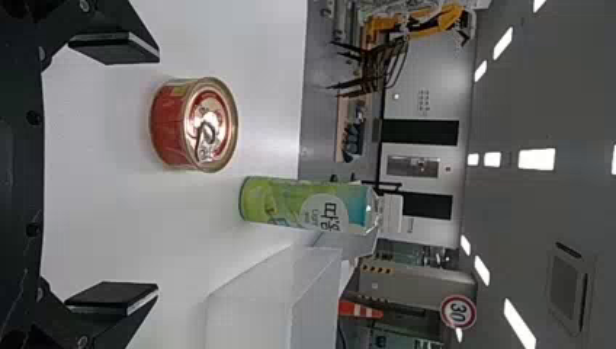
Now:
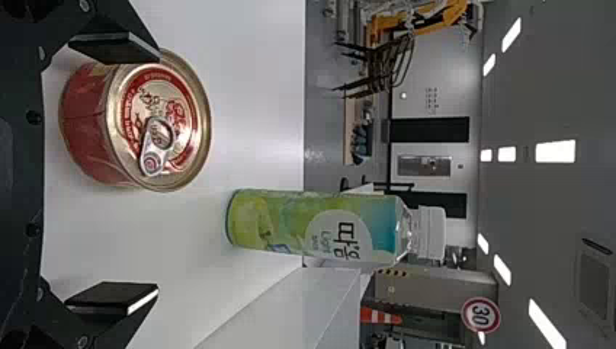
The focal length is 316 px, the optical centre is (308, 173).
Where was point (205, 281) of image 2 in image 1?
[223, 243]
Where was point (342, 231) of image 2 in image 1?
[327, 209]
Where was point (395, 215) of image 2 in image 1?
[367, 199]
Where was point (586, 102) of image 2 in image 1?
[566, 113]
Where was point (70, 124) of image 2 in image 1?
[156, 126]
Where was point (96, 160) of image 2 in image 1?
[171, 150]
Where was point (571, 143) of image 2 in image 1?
[552, 151]
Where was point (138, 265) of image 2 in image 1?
[184, 224]
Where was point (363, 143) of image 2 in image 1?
[354, 141]
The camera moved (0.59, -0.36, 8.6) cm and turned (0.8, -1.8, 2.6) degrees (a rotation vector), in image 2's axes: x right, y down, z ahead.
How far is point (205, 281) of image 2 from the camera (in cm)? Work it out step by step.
Match in image 1: (223, 243)
Lens distortion: small
Without the rotation = (223, 243) rotated by (-0.8, 1.8, -2.6) degrees = (237, 251)
Disparity in x = 237 - 205 = 32 px
Pixels from centre = 237 - 308 = -71 px
Depth = (focal length * move right - pixels from centre * move ahead) / disparity = (316 * 0.59 - (-71) * 8.6) / 32 = (186.44 - (-610.6)) / 32 = 797.04 / 32 = 24.9 cm
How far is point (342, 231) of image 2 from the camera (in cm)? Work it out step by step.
Match in image 1: (327, 209)
Lens distortion: small
Without the rotation = (327, 209) rotated by (-0.8, 1.8, -2.6) degrees = (339, 212)
Disparity in y = 212 - 231 = -19 px
Pixels from centre = 212 - 173 = 39 px
Depth = (focal length * move down - pixels from centre * move ahead) / disparity = (316 * (-0.36) - 39 * 8.6) / (-19) = (-113.76 - 335.4) / (-19) = -449.16 / (-19) = 23.6 cm
